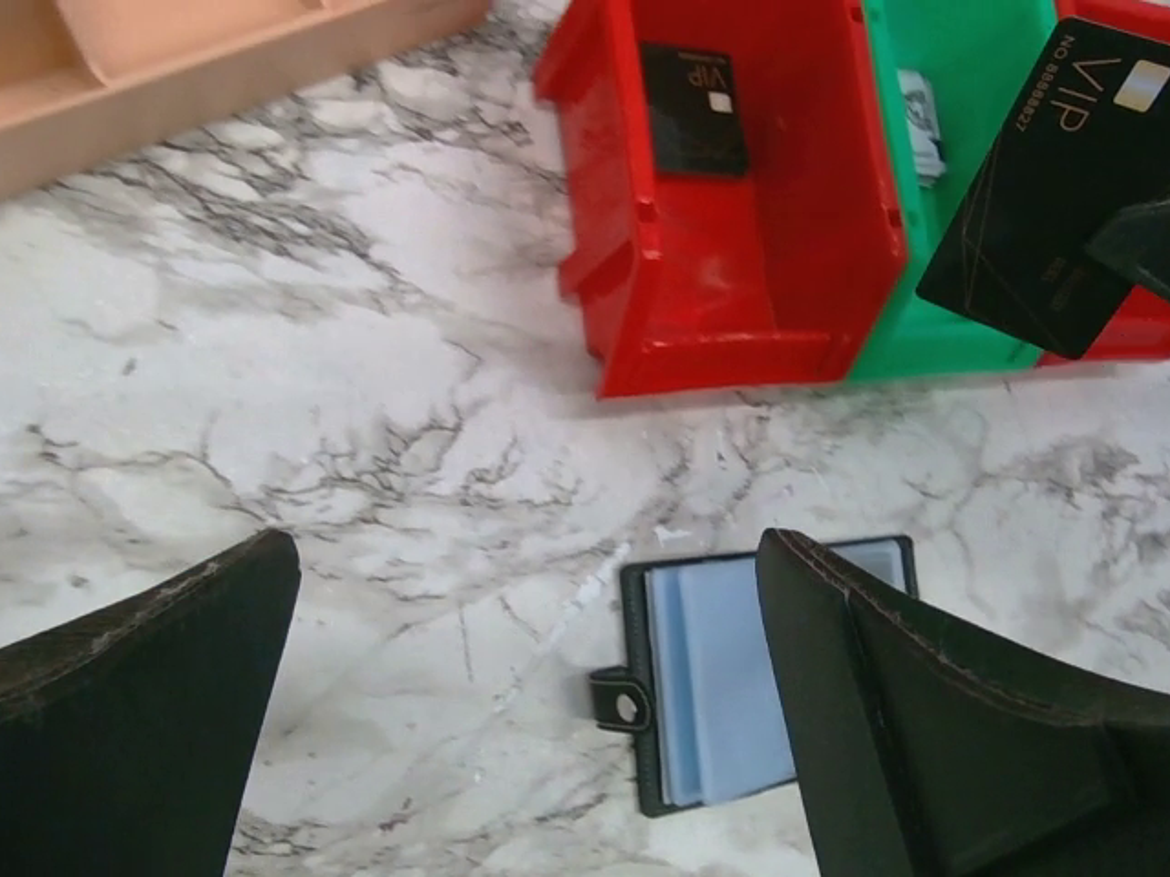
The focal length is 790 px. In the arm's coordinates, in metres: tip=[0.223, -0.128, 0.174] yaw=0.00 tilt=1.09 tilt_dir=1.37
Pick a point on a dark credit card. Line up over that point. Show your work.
Dark credit card: pixel (1134, 114)
Spot straight below the gripper: (390, 571)
Offset right in the image ≈ 0.158 m
Offset up in the image ≈ 0.114 m
Image right, in the arm's axes = (cos(yaw), sin(yaw)) = (cos(0.00), sin(0.00)) = (1.000, 0.000)
Image up, in the arm's axes = (-sin(yaw), cos(yaw)) = (0.000, 1.000)
Move = offset right × image right + offset up × image up = 0.158 × (1.000, 0.000) + 0.114 × (0.000, 1.000) = (0.158, 0.114) m
Goal = tip + move = (0.223, -0.128) + (0.158, 0.114) = (0.381, -0.014) m
Distance to move = √(0.158² + 0.114²) = 0.195 m
Lined up before the move (within 0.02 m)? 0.195 ≥ 0.02, so no
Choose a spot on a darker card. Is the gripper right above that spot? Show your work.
Darker card: pixel (688, 73)
Spot straight below the gripper: (390, 571)
Offset right in the image ≈ 0.126 m
Offset up in the image ≈ 0.230 m
Image right, in the arm's axes = (cos(yaw), sin(yaw)) = (cos(0.00), sin(0.00)) = (1.000, 0.000)
Image up, in the arm's axes = (-sin(yaw), cos(yaw)) = (0.000, 1.000)
Move = offset right × image right + offset up × image up = 0.126 × (1.000, 0.000) + 0.230 × (0.000, 1.000) = (0.126, 0.230) m
Goal = tip + move = (0.223, -0.128) + (0.126, 0.230) = (0.349, 0.102) m
Distance to move = √(0.126² + 0.230²) = 0.262 m
Lined up (within 0.02 m)? 0.262 ≥ 0.02, so no
